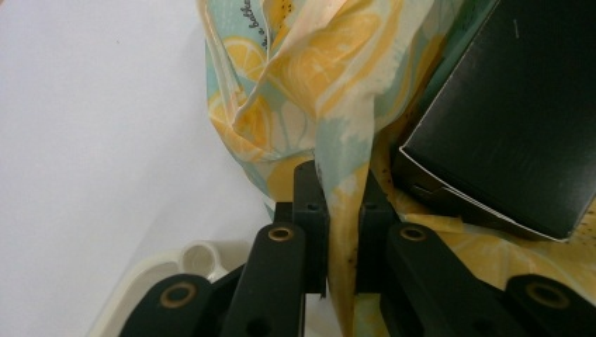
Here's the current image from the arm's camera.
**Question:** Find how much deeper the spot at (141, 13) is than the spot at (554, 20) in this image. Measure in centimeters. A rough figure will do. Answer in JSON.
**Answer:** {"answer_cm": 11}

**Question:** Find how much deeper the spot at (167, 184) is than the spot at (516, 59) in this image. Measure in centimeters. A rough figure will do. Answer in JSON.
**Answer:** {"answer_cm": 8}

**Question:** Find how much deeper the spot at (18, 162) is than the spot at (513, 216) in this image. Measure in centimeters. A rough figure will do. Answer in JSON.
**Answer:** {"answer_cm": 11}

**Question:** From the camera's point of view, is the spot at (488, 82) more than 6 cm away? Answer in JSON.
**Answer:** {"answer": true}

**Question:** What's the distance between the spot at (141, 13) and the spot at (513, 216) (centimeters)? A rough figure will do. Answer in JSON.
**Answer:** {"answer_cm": 22}

